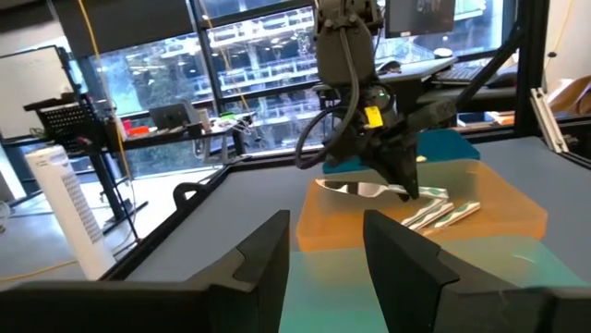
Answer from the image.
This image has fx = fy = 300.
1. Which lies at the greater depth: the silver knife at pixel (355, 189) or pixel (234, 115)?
pixel (234, 115)
